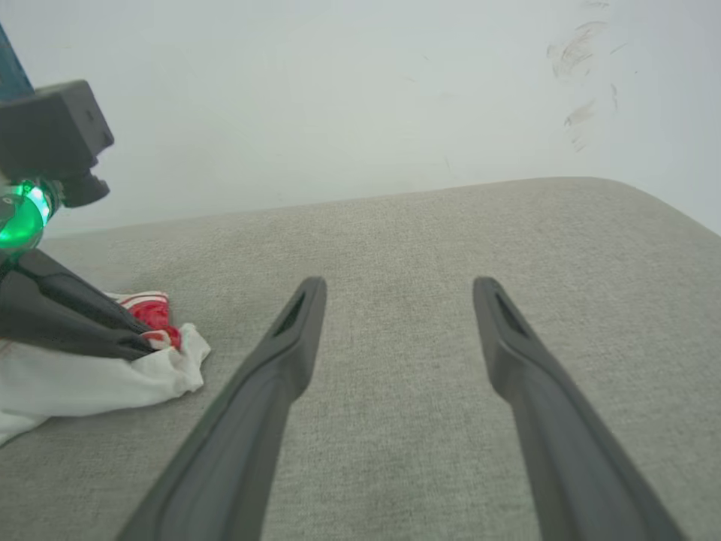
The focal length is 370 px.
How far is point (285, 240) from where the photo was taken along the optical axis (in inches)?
13.21

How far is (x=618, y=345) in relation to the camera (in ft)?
0.647

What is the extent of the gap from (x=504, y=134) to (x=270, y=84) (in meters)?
0.349

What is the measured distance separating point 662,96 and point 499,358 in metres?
0.671

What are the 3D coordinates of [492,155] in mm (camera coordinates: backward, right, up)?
(-561, 209, 182)

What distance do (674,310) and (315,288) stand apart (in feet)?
0.790

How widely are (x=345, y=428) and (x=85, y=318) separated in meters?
0.142

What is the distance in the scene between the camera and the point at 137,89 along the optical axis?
0.513m

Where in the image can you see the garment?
(65, 390)

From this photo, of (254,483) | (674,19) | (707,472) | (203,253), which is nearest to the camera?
(254,483)

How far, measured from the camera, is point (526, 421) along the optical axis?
70mm

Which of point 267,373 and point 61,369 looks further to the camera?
point 61,369

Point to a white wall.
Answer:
(366, 91)

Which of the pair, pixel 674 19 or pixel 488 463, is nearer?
pixel 488 463

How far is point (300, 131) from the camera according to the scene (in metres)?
0.543

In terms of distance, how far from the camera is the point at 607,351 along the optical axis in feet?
0.639

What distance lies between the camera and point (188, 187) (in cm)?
59.0

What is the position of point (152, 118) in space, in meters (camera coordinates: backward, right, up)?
(-0.534, -0.293, 0.215)

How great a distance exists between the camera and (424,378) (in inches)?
7.65
